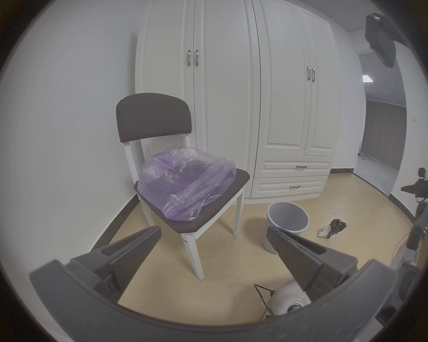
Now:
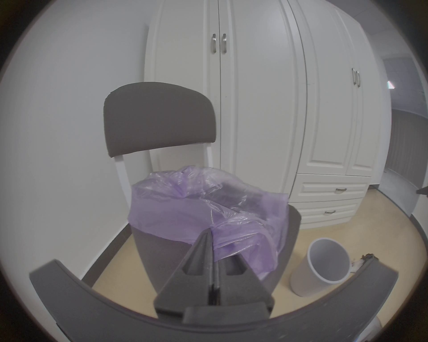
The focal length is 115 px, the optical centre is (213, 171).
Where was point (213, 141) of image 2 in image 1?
[190, 132]
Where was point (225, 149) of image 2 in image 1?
[199, 138]
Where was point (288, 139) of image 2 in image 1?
[247, 128]
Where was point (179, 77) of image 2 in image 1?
[163, 85]
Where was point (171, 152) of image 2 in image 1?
[159, 142]
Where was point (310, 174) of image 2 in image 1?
[269, 154]
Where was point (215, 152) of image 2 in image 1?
[192, 141]
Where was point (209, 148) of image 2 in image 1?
[187, 137]
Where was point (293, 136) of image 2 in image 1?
[250, 125]
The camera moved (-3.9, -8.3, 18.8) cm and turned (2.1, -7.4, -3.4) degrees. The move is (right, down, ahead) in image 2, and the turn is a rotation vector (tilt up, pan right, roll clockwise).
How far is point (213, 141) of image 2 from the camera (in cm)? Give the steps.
Match in image 1: (190, 132)
Lens distortion: small
Without the rotation = (190, 132) rotated by (-2.1, 7.4, 3.4) degrees = (207, 136)
Disparity in x = 207 - 213 = -6 px, too small to triangulate
Estimated depth ≈ 47.8 cm
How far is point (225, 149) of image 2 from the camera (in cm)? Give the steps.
Match in image 1: (199, 138)
Lens distortion: small
Without the rotation = (199, 138) rotated by (-2.1, 7.4, 3.4) degrees = (216, 142)
Disparity in x = 216 - 225 = -9 px, too small to triangulate
Estimated depth ≈ 53.2 cm
